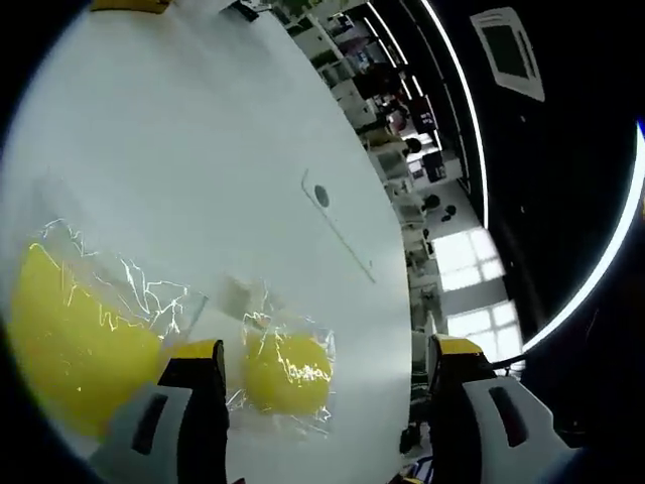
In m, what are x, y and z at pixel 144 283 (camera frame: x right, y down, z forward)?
(-0.118, 0.027, 0.099)

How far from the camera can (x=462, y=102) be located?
327.9 cm

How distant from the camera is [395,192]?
2952 millimetres

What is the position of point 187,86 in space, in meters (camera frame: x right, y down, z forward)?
(-0.151, -0.170, 0.149)

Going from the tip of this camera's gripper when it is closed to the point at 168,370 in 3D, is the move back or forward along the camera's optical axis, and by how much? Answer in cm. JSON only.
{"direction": "back", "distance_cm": 6.3}

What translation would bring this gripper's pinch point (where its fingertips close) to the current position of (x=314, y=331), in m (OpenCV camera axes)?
(-0.011, 0.059, 0.122)

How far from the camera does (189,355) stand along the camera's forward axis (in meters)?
0.077

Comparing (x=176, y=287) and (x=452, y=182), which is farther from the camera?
(x=452, y=182)

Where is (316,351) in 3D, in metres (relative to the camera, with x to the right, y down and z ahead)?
(-0.009, 0.100, 0.178)

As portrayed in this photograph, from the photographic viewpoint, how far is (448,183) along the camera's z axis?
6121 millimetres

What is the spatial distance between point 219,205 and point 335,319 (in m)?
0.219

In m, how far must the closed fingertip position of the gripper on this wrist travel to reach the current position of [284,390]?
0.069

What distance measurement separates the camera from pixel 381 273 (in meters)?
0.561

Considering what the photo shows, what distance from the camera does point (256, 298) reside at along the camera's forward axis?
185mm

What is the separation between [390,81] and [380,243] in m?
2.379

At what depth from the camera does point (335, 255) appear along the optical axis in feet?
1.140

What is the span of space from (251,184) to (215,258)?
0.322 ft

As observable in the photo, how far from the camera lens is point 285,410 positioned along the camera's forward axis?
5.23 inches

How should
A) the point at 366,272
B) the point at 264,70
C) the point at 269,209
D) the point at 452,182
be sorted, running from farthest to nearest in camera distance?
the point at 452,182
the point at 366,272
the point at 264,70
the point at 269,209

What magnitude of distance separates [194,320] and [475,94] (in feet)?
14.066

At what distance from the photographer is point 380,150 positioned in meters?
2.219

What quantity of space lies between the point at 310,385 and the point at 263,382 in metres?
0.046

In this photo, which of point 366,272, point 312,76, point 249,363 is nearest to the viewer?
point 249,363

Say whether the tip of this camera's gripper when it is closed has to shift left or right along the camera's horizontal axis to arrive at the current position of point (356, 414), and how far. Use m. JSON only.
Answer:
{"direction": "right", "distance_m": 0.052}

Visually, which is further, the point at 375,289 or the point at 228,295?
the point at 375,289

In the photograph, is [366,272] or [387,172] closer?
[366,272]

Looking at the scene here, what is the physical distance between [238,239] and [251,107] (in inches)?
7.79
